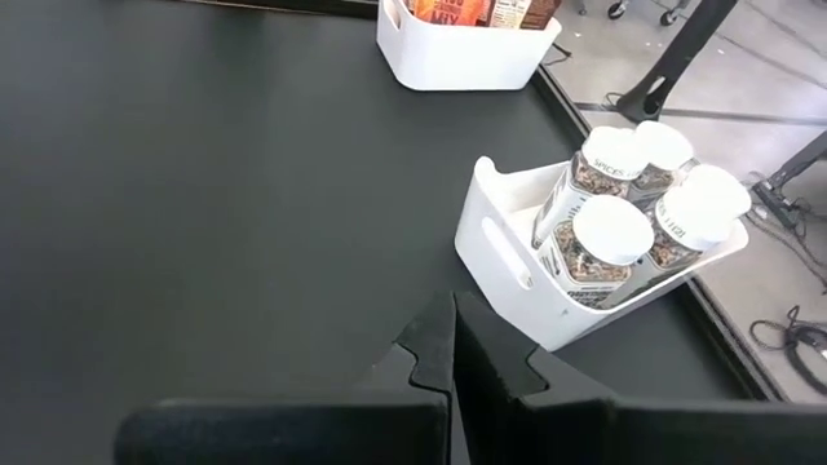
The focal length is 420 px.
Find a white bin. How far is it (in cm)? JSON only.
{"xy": [443, 57], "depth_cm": 45.9}
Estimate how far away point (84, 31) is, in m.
0.413
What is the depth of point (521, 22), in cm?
49.5
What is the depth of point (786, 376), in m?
1.357
